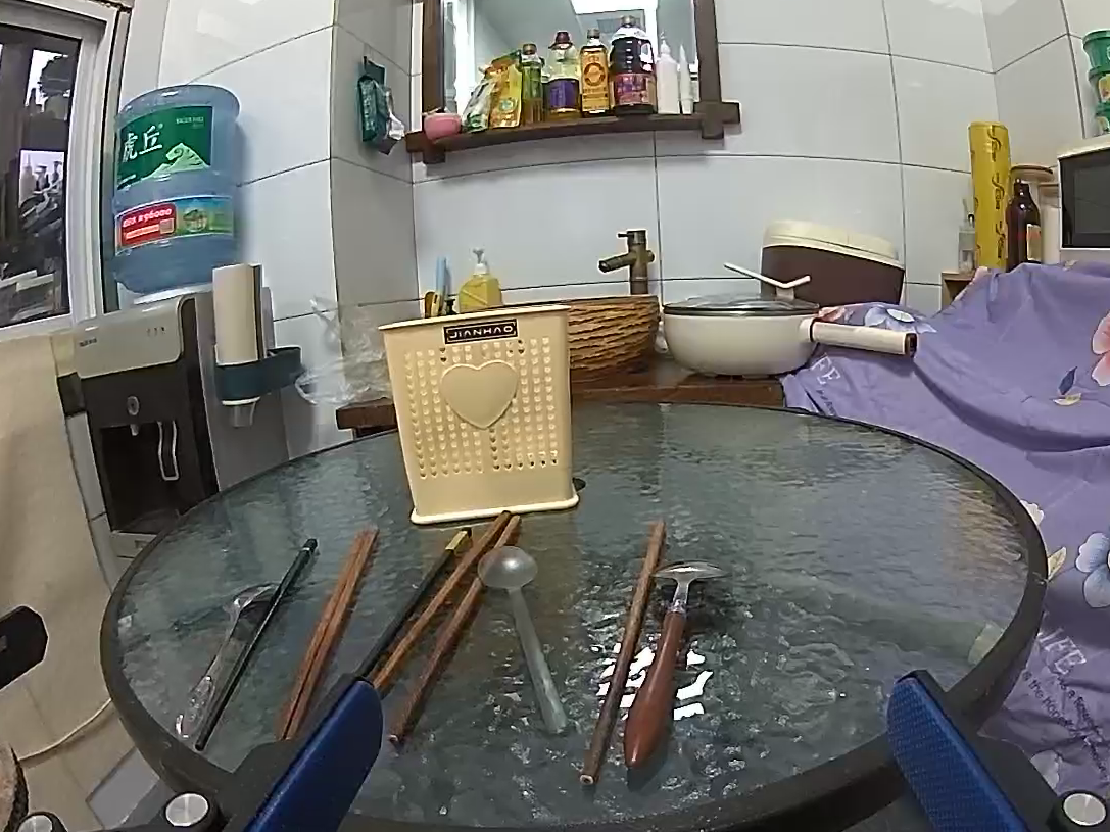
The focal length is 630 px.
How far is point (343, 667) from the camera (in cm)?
28.7
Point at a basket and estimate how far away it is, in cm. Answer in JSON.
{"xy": [613, 337], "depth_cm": 107.3}
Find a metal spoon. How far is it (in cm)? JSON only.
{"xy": [223, 652], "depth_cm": 29.1}
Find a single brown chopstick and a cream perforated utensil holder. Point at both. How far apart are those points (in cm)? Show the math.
Single brown chopstick: at (627, 646), depth ≈ 29.7 cm
Cream perforated utensil holder: at (485, 418), depth ≈ 45.8 cm
Difference in the image plane ≈ 16.8 cm
Depth difference = 45.8 - 29.7 = 16.1 cm
Distance = √(difference in the image plane² + depth difference²) = √(16.8² + 16.1²) = 23.3 cm
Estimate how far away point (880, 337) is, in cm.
90.9
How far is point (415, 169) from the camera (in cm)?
133.2
